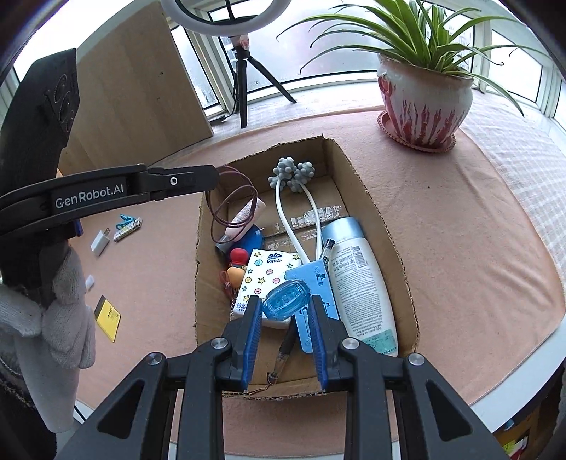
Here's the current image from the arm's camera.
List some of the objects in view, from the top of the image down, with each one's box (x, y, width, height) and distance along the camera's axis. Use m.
1. black tripod: [234, 45, 62, 83]; 0.404 m
2. red plastic saucer: [377, 111, 79, 42]; 0.329 m
3. cardboard box: [195, 136, 224, 263]; 0.272 m
4. white lotion bottle: [322, 217, 76, 140]; 0.167 m
5. white usb charger: [91, 228, 19, 29]; 0.349 m
6. blue plastic case: [285, 260, 54, 93]; 0.184 m
7. yellow and black card: [94, 296, 27, 47]; 0.271 m

